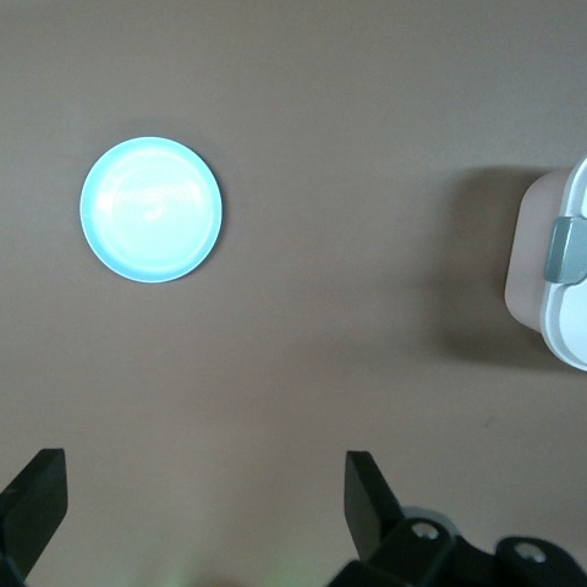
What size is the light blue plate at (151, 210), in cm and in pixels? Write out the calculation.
Actual span: about 18.5 cm
Opposite edges: (150, 137), (150, 281)
Apparent span = 281 - 137 = 144 px
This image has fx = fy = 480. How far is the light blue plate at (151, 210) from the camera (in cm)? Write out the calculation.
Distance = focal length * actual span / apparent span = 480 * 18.5 / 144 = 61.7 cm
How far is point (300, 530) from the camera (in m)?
0.69
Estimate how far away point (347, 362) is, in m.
0.64
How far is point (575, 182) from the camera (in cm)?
45.2
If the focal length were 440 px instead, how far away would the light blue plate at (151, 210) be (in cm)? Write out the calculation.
Distance = focal length * actual span / apparent span = 440 * 18.5 / 144 = 56.5 cm
